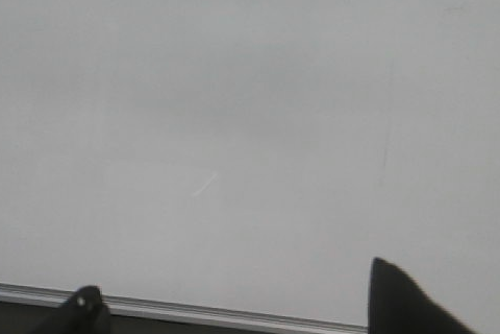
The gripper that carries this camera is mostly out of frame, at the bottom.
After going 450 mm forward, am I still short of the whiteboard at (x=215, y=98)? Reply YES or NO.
NO.

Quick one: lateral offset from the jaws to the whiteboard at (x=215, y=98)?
0.015 m to the left.

